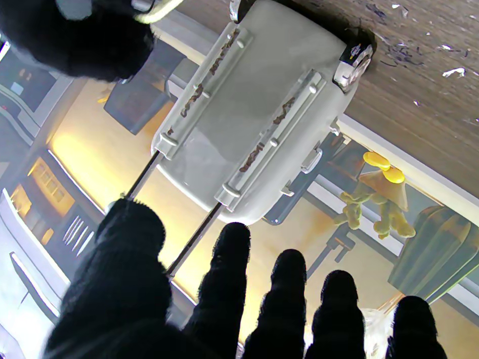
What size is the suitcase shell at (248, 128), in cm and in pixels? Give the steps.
Actual span ≈ 27.0 cm
Opposite edges: (199, 205), (316, 25)
Span in the image = sqrt((316 - 199)^2 + (205 - 25)^2) = 215 px
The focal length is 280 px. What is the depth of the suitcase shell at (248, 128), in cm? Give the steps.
Depth = focal length * actual span / span in the image = 280 * 27.0 / 215 = 35.2 cm
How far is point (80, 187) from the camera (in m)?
0.77
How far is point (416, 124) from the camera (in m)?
0.43
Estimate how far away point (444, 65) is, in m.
0.28
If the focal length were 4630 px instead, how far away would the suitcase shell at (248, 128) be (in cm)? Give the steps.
Depth = focal length * actual span / span in the image = 4630 * 27.0 / 215 = 581.4 cm
